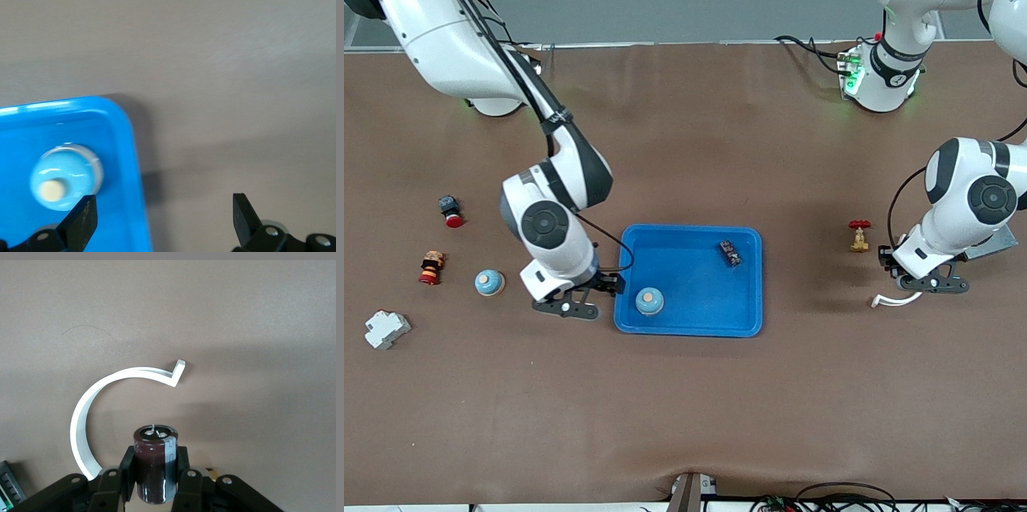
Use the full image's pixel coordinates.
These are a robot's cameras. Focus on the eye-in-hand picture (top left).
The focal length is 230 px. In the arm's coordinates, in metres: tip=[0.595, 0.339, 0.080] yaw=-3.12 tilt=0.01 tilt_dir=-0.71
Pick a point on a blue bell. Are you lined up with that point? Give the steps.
Blue bell: pixel (65, 176)
Spot straight below the gripper: (169, 161)
Offset right in the image ~ -0.094 m
Offset up in the image ~ -0.001 m
Image right, in the arm's axes = (cos(yaw), sin(yaw)) = (cos(-3.12), sin(-3.12)) = (-1.000, -0.022)
Image up, in the arm's axes = (-sin(yaw), cos(yaw)) = (0.022, -1.000)
Move = offset right * image right + offset up * image up = -0.094 * (-1.000, -0.022) + (-0.001) * (0.022, -1.000) = (0.094, 0.003) m
Goal = tip + move = (0.595, 0.339) + (0.094, 0.003) = (0.689, 0.342) m
Distance to move = sqrt(0.094**2 + 0.003**2) = 0.094 m
Lined up (within 0.02 m)? 0.094 >= 0.02, so no
